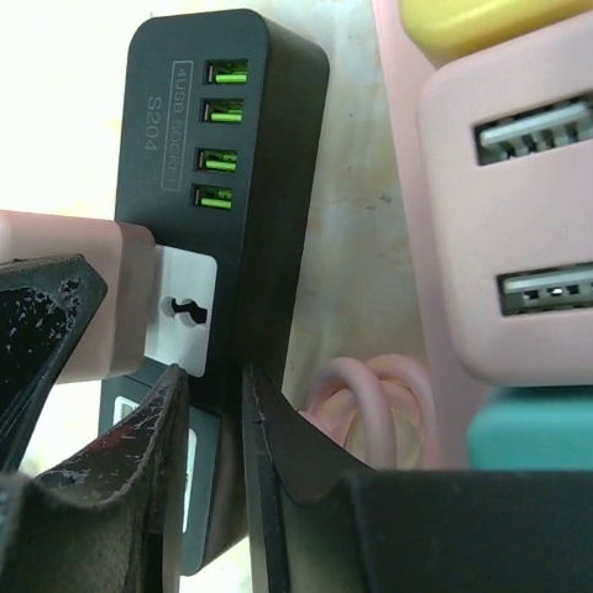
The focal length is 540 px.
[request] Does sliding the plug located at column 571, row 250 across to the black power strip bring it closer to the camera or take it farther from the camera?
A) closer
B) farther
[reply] B)
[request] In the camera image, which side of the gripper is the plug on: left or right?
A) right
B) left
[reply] A)
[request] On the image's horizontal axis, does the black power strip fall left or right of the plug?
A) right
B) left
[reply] B)
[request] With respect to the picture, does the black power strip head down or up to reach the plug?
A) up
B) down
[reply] B)
